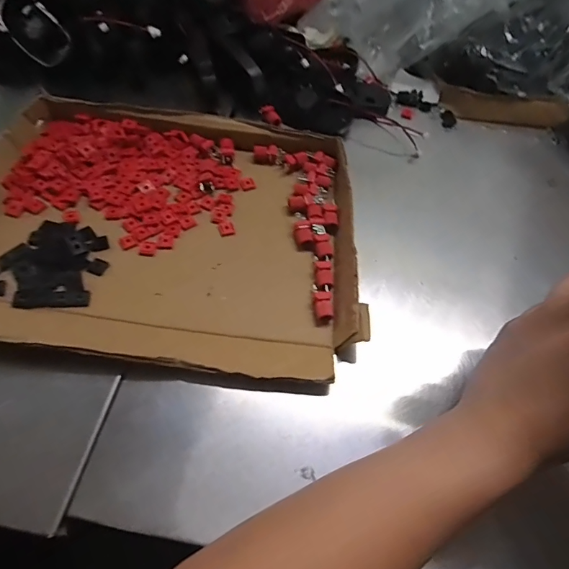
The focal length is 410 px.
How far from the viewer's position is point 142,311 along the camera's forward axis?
0.327 m

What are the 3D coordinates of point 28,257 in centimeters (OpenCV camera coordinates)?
(-20.9, -2.2, 33.6)

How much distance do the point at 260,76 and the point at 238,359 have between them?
0.323 metres

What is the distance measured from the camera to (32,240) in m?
0.346

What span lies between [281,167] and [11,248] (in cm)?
25.5

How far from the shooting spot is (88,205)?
1.240 ft

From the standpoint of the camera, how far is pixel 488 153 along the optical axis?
1.648 ft

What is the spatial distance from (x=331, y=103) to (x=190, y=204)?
0.213 metres

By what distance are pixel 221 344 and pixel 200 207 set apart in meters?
0.143

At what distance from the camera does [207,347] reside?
31.2 centimetres

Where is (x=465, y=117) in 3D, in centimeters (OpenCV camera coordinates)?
(22.7, -20.9, 51.4)

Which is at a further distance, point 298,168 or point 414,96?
point 414,96

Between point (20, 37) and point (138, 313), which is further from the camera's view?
point (20, 37)

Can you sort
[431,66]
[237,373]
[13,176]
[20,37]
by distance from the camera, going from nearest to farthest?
[237,373]
[13,176]
[20,37]
[431,66]

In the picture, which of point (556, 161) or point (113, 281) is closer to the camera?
point (113, 281)

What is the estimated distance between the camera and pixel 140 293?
0.337 m

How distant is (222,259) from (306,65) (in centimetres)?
27.0

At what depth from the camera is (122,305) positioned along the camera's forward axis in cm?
32.6

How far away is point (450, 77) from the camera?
1.808ft

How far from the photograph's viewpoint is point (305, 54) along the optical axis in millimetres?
475

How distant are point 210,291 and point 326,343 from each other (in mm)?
107

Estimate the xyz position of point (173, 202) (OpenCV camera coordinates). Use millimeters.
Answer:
(-105, -77, 388)

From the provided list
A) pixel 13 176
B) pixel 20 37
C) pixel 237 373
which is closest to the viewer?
pixel 237 373
